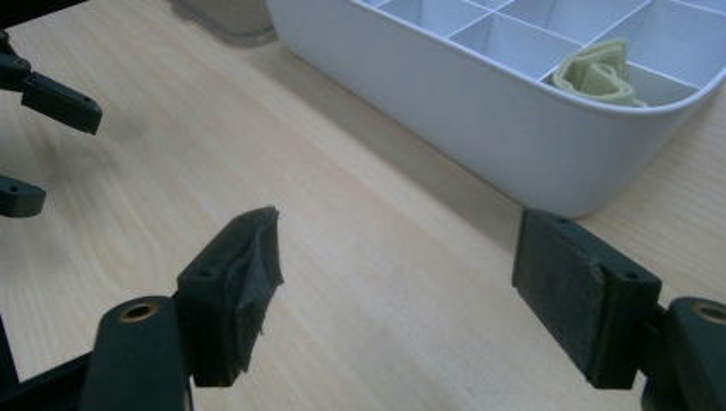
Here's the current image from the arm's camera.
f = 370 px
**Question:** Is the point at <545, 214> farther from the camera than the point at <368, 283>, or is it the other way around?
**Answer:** point at <368, 283>

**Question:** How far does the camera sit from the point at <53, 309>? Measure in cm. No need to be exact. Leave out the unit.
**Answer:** 19

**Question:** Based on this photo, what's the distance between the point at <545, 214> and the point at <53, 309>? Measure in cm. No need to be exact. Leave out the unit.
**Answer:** 23

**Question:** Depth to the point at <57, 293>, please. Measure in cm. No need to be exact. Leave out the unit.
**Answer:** 20

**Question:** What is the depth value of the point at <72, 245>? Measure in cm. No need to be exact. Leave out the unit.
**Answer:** 21

